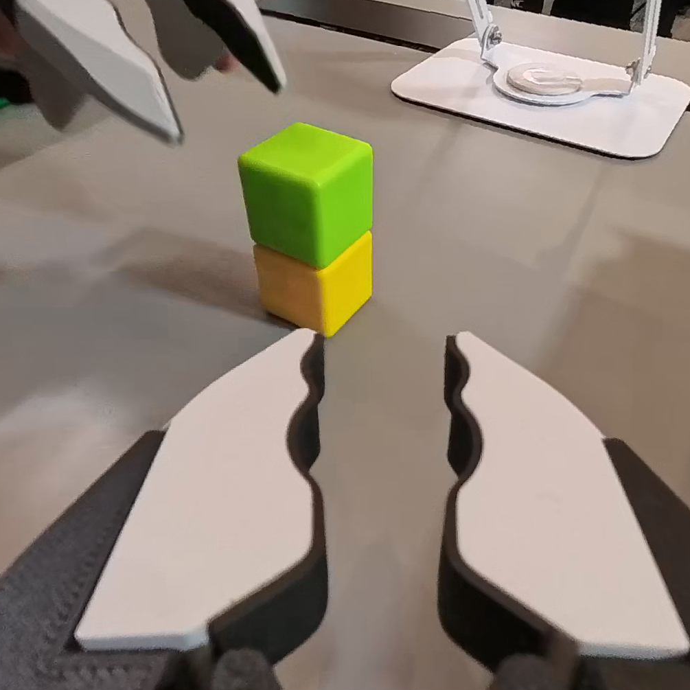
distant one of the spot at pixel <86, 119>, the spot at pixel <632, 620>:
the spot at pixel <86, 119>
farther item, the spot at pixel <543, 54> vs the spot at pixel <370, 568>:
the spot at pixel <543, 54>
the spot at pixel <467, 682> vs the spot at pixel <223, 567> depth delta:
9.2 centimetres
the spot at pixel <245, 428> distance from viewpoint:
9.7 centimetres
